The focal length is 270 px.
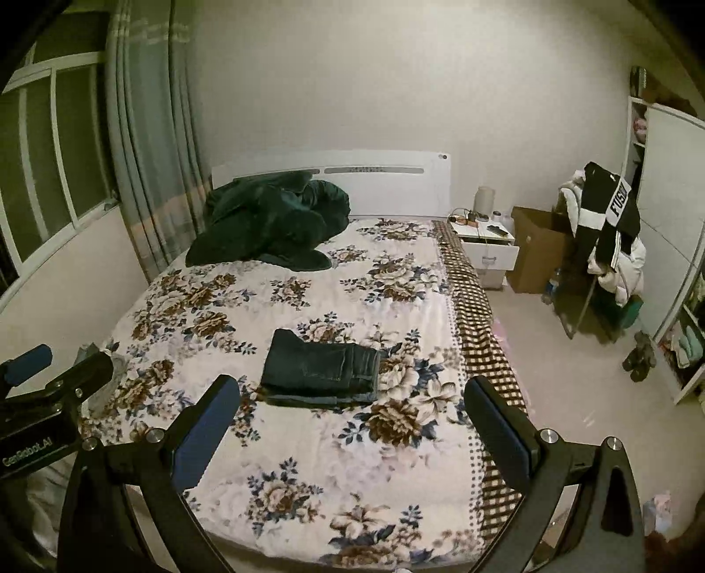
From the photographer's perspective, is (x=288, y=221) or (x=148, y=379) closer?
(x=148, y=379)

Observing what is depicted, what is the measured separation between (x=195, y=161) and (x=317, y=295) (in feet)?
5.154

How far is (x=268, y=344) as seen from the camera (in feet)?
2.992

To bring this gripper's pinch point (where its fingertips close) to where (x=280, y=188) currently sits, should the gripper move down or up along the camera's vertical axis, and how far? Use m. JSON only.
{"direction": "up", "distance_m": 0.629}

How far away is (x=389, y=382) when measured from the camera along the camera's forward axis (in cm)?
76.8

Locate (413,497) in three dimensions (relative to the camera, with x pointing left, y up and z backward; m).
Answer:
(-0.148, -0.481, -0.510)

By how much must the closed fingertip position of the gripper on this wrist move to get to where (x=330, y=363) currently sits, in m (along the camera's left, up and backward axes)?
(0.060, -0.147, -0.616)

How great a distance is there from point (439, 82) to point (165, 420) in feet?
7.627

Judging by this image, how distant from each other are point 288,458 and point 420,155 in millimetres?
1875

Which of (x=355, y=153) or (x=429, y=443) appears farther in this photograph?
(x=355, y=153)

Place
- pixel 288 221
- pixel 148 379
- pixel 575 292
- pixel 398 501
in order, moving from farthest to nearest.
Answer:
1. pixel 575 292
2. pixel 288 221
3. pixel 148 379
4. pixel 398 501

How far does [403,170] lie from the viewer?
171.6 centimetres

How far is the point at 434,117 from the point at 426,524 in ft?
6.894

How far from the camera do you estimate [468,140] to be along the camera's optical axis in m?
1.562

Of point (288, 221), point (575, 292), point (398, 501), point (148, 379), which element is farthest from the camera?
point (575, 292)

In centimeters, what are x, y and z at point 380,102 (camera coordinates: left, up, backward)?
(-19.2, 132.7, -147.8)

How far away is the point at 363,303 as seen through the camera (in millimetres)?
1078

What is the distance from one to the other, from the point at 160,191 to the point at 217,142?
639mm

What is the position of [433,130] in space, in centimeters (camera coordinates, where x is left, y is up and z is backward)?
(-57.1, 116.5, -155.4)

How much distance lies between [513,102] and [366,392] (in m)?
2.134

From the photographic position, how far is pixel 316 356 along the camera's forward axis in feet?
2.517

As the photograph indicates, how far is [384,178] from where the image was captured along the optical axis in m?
1.749

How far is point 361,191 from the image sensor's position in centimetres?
181.0

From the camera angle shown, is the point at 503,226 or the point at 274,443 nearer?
the point at 274,443

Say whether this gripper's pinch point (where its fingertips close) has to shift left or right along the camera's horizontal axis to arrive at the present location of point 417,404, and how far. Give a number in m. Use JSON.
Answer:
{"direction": "right", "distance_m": 0.185}

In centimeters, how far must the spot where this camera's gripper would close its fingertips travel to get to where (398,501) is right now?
59.9

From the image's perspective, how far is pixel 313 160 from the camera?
1.736 metres
